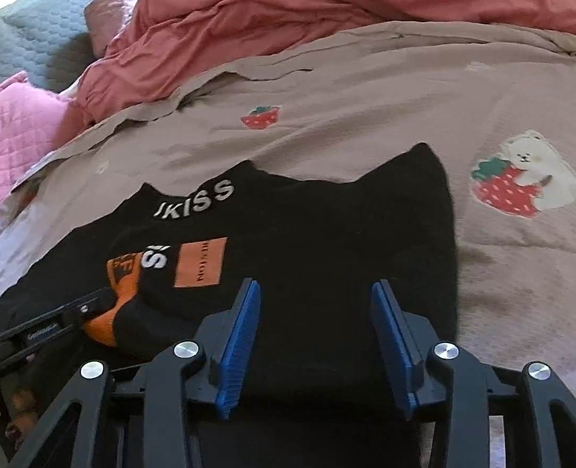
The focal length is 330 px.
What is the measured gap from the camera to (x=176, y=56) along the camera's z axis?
51.3 cm

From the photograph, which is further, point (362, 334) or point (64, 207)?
point (64, 207)

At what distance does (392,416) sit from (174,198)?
0.949 feet

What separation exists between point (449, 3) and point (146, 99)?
54.5 centimetres

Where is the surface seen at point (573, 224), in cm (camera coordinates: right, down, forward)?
(18.9, -0.2, 15.5)

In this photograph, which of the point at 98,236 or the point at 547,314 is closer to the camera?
the point at 547,314

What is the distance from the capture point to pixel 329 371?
15.5 centimetres

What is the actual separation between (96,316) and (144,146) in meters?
0.333

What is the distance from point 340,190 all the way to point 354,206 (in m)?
0.023

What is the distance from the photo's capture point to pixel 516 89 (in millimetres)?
256

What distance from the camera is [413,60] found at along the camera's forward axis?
34.4 cm

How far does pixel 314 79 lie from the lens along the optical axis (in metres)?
0.404

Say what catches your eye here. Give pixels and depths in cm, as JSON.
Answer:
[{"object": "black shirt", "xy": [318, 242], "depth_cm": 22.0}, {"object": "taupe strawberry-print bedspread", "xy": [556, 282], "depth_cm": 14.1}]

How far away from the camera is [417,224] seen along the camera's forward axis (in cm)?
19.4

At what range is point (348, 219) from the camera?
21.9 centimetres

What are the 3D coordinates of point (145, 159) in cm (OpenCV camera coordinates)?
(-21.0, -10.5, 43.5)

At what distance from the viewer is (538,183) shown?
18.6 cm
